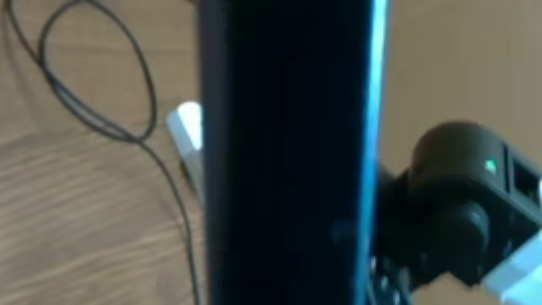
Next, the distance between point x=139, y=275 and point x=217, y=259. (in cm) Round it.
59

Which object lies further away from the lens, point x=400, y=303 or point x=440, y=45?
point x=440, y=45

Camera distance of point x=165, y=293, in cm? Round it.
64

Give the 3D distance separating point x=440, y=45 and point x=400, y=303. (in cm) Round it.
76

How far from point x=9, y=289 is point x=165, y=293, in cm? Round it.
17

How far does the camera sit from point x=217, y=259, in cm? Round it.
5

delta depth point x=139, y=275 vs point x=9, y=289, in cm? Round it.
12

